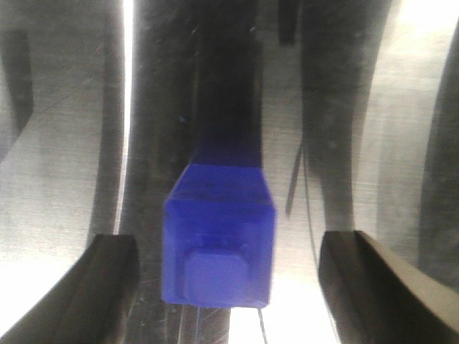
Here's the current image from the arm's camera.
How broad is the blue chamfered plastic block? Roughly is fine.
4 centimeters
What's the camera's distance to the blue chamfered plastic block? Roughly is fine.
14 centimeters
